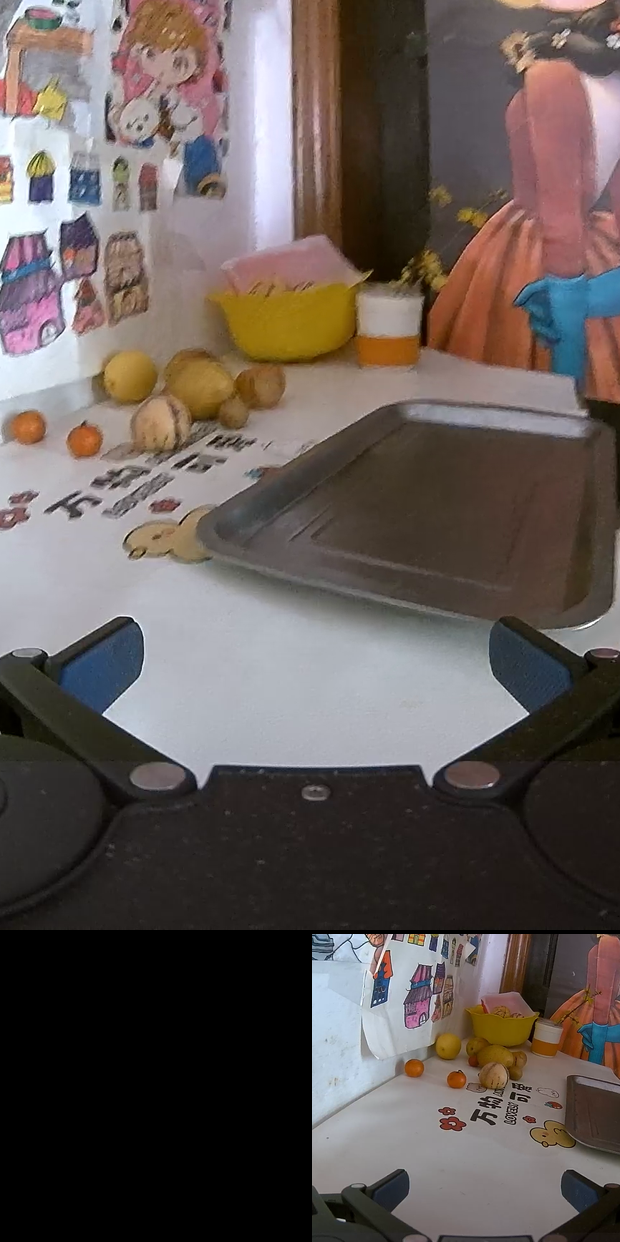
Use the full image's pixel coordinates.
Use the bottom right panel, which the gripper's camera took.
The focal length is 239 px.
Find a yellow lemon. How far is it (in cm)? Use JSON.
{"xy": [448, 1046], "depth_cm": 47.1}
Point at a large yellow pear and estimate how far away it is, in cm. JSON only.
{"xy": [494, 1056], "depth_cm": 43.5}
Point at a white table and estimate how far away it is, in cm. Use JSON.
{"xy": [451, 1164], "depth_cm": 21.3}
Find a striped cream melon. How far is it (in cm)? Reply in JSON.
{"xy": [493, 1075], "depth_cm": 36.8}
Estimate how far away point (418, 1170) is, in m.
0.197
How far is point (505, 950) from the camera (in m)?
0.663
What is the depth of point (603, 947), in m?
0.728
